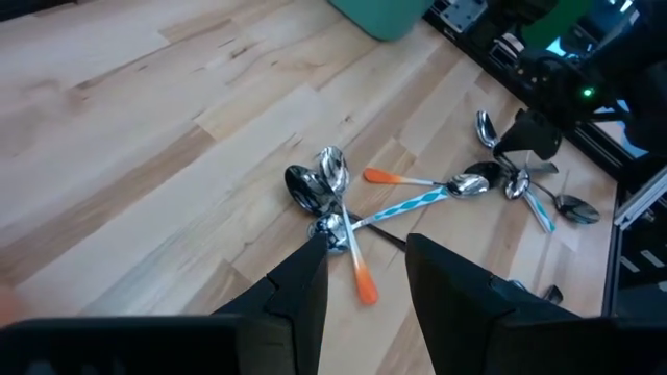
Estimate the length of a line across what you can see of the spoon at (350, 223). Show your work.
Actual span ≈ 17.0 cm
Opposite edges: (327, 147), (375, 302)
Apparent span = √((375 − 327)² + (302 − 147)²) = 162 px
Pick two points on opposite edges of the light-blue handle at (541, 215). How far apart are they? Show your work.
Actual span ≈ 6.7 cm
Opposite edges: (527, 191), (552, 232)
Apparent span = √((552 − 527)² + (232 − 191)²) = 48 px
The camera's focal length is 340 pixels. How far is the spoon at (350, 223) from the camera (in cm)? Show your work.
Distance = focal length × actual span / apparent span = 340 × 17.0 / 162 = 35.7 cm
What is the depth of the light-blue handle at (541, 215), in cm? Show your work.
Distance = focal length × actual span / apparent span = 340 × 6.7 / 48 = 47.5 cm
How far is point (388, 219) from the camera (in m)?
0.389
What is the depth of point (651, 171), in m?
0.567
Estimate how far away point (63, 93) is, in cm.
31.8
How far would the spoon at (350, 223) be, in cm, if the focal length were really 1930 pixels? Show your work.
Distance = focal length × actual span / apparent span = 1930 × 17.0 / 162 = 202.5 cm
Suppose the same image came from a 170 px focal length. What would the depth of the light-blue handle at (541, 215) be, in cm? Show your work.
Distance = focal length × actual span / apparent span = 170 × 6.7 / 48 = 23.7 cm
